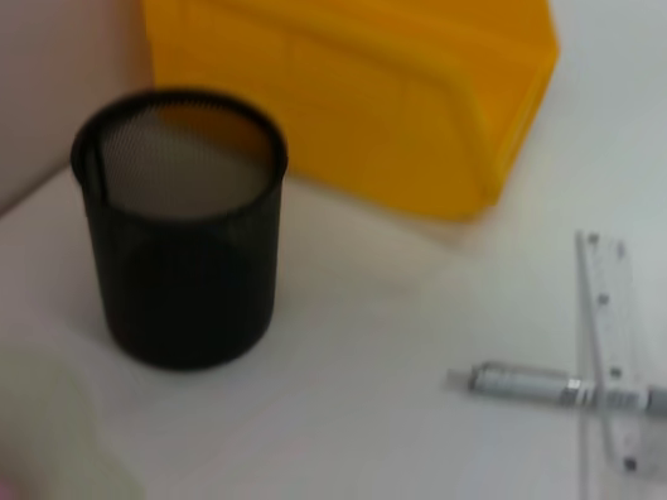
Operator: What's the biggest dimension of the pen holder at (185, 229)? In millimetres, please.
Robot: The true length of the pen holder at (185, 229), not its pixel size, is 125 millimetres.
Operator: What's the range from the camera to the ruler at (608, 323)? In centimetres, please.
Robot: From where the picture was taken, the ruler at (608, 323) is about 40.4 centimetres away.
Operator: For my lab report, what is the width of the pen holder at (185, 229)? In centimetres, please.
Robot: The breadth of the pen holder at (185, 229) is about 7.4 centimetres.
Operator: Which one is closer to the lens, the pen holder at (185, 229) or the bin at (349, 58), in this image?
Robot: Comparing the pen holder at (185, 229) and the bin at (349, 58), the smaller distance from the camera belongs to the pen holder.
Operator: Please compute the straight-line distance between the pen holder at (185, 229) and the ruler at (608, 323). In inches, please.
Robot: The pen holder at (185, 229) and the ruler at (608, 323) sit about 9.1 inches from each other.
